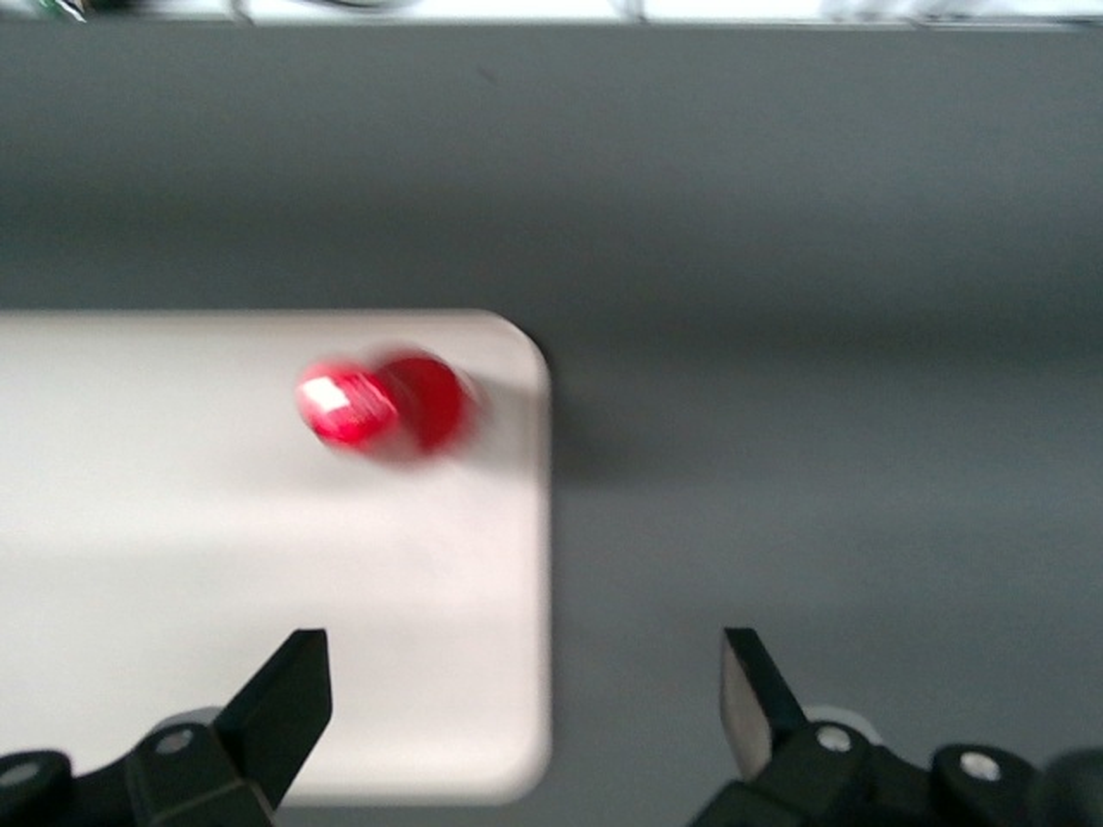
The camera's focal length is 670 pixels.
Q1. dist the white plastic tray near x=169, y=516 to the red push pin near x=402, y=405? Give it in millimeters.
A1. 205

